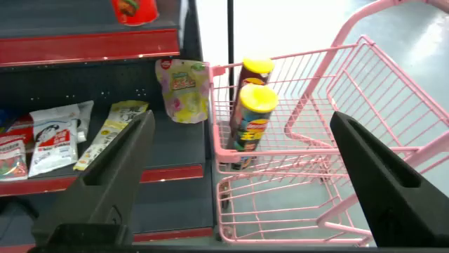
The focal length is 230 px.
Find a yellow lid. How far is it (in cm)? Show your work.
Location: (257, 95)
Edge pixels: (240, 95), (277, 101)
Apparent span = √((277 - 240)² + (101 - 95)²) = 37 px
Actual span ≈ 6.8 cm
Depth = focal length × actual span / apparent span = 230 × 6.8 / 37 = 42.3 cm
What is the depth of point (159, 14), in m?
0.378
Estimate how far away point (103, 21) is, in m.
0.370
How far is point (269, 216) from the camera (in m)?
1.079
